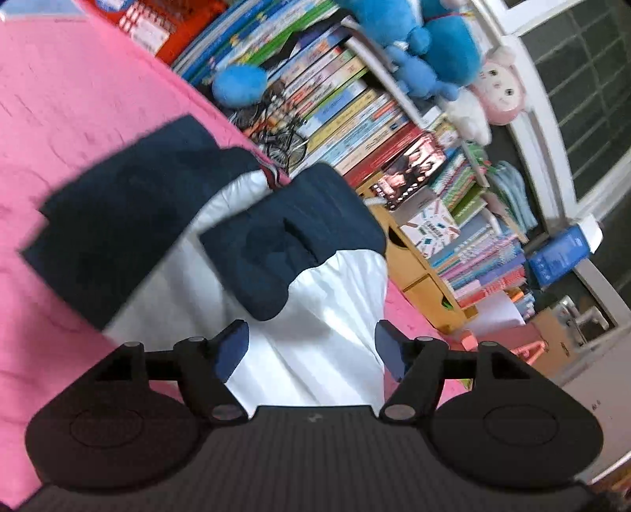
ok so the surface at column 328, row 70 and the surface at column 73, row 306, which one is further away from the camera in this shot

Looks like the surface at column 328, row 70.

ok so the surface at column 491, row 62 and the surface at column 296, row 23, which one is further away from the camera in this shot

Looks like the surface at column 491, row 62.

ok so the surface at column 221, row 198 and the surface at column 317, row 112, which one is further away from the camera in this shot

Looks like the surface at column 317, row 112.

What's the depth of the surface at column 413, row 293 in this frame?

It's 62 cm away.

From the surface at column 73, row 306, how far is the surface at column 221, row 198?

Approximately 13 cm.

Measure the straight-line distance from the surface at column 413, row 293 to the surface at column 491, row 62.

Around 56 cm.

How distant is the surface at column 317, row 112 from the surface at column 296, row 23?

~16 cm

